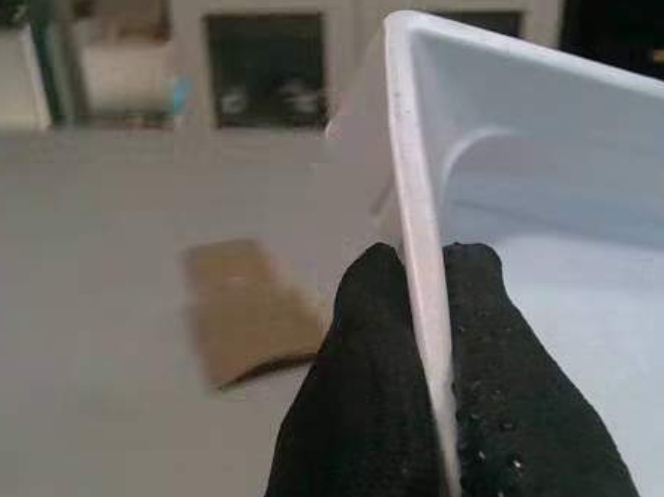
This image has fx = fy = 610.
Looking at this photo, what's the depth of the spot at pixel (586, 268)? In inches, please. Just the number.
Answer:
6.1
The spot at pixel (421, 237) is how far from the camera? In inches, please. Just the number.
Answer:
3.1
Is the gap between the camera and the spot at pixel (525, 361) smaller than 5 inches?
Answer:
Yes.
